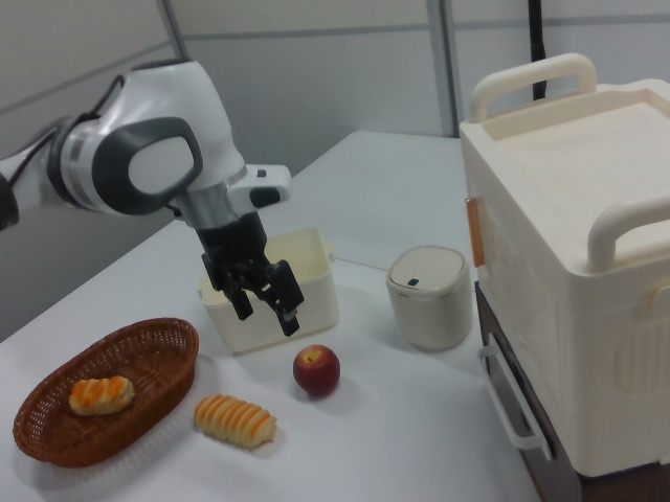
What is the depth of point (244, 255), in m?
0.729
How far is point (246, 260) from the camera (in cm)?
73.3
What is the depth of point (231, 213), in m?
0.698
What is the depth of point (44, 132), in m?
0.672
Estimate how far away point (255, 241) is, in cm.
73.4
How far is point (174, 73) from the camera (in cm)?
62.6
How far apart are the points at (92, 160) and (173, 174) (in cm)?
7.4
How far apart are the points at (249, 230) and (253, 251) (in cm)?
2.6
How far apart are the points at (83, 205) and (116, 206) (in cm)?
6.8
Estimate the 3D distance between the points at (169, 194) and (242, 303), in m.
0.249
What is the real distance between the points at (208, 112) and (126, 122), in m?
0.088
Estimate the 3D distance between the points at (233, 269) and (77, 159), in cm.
23.7
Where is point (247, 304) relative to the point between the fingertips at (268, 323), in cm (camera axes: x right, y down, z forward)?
-3.1, -2.2, 2.6
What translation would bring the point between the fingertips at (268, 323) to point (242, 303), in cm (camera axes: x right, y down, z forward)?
-3.7, -2.4, 1.9
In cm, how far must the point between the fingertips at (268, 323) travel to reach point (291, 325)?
5.9
